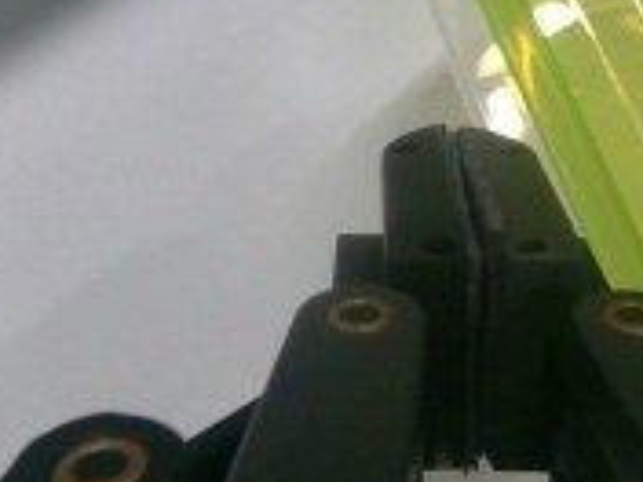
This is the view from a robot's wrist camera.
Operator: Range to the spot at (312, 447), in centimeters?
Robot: 6.3 centimeters
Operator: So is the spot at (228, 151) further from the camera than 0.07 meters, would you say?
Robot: yes
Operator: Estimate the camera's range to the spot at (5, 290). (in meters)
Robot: 0.140 meters
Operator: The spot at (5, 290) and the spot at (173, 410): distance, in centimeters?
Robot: 3.6 centimeters
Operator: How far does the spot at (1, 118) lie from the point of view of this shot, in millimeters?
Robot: 152 millimeters
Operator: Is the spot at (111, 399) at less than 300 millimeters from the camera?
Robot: yes
